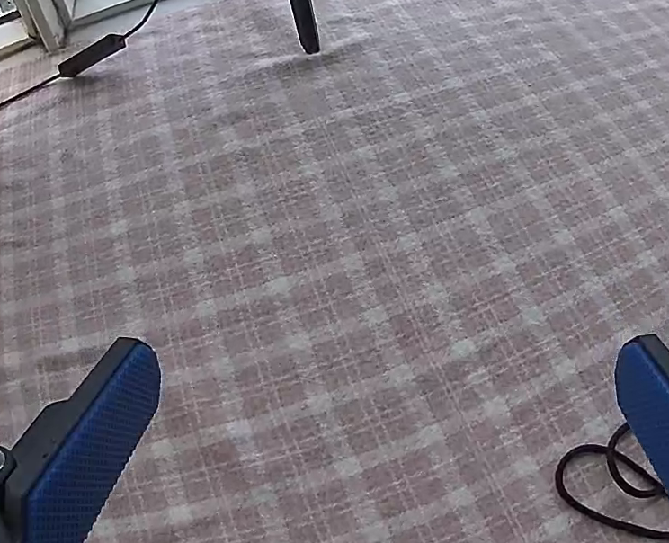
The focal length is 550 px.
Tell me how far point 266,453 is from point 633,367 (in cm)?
22.6

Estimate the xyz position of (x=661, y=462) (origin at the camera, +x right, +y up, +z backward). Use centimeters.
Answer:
(5.8, -3.8, -8.4)

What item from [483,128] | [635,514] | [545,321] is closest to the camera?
[635,514]

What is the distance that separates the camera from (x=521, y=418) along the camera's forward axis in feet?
0.931

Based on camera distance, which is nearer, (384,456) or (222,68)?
(384,456)

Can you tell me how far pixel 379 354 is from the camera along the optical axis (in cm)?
30.8

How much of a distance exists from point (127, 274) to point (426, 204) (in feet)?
0.661

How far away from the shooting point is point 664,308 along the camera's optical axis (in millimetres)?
302

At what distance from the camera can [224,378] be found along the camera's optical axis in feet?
1.012

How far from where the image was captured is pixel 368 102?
39.9 cm

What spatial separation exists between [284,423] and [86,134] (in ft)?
0.913

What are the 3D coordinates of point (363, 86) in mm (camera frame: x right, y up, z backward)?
(22, 142, -407)

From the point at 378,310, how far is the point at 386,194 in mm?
83

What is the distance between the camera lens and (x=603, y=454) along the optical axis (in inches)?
10.54

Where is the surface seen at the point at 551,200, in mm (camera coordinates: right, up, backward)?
(146, 45, -347)

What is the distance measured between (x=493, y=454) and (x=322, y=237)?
0.167m

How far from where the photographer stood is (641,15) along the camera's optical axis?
437 mm

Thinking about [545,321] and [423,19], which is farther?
[423,19]

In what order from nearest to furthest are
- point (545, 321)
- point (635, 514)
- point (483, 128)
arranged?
point (635, 514) < point (545, 321) < point (483, 128)

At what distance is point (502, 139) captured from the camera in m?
0.374

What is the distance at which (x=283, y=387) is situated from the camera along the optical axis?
304 mm

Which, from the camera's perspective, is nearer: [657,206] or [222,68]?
[657,206]

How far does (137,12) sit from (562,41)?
0.408m
